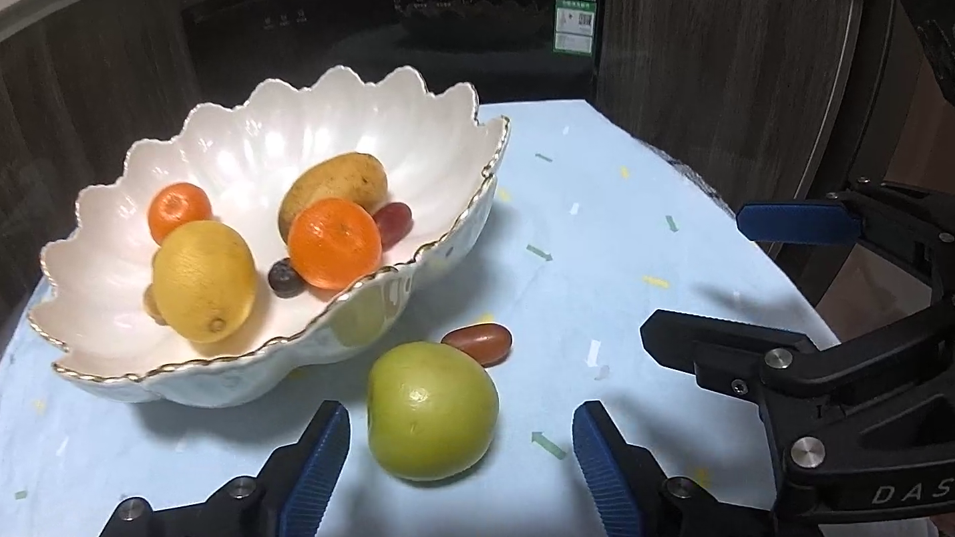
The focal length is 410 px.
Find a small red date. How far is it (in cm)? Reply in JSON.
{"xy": [479, 343], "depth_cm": 17.1}
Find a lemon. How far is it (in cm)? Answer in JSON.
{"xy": [204, 280], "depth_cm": 15.0}
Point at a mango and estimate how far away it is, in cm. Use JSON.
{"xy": [334, 185], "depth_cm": 21.2}
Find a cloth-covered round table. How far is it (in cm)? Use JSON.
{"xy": [600, 262], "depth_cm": 21.7}
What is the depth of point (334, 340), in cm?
12.8
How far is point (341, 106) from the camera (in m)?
0.282
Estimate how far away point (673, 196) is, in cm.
25.3
